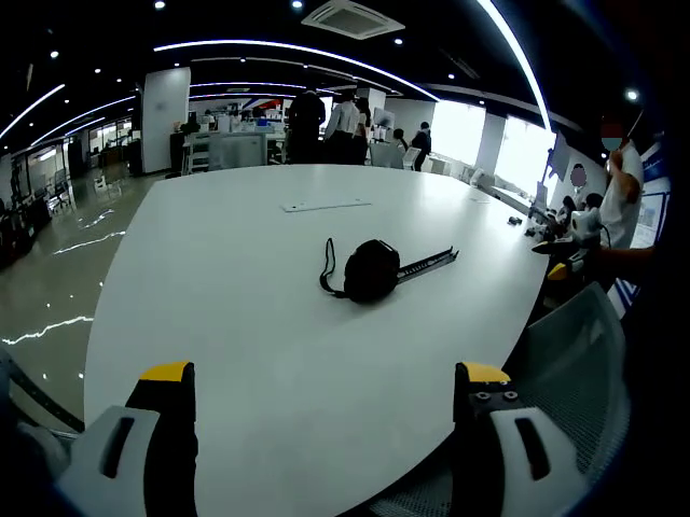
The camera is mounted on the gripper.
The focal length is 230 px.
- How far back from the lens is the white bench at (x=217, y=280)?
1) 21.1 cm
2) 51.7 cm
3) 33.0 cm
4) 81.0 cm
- 3)
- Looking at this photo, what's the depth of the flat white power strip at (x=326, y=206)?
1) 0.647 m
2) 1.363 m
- 1)
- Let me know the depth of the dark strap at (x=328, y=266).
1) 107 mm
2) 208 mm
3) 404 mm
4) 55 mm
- 3)
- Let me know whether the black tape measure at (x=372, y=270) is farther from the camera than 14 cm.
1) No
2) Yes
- 2)
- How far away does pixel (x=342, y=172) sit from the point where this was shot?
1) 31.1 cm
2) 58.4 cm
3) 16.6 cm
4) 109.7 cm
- 4)
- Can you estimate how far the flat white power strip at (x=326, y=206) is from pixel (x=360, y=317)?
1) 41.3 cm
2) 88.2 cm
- 1)
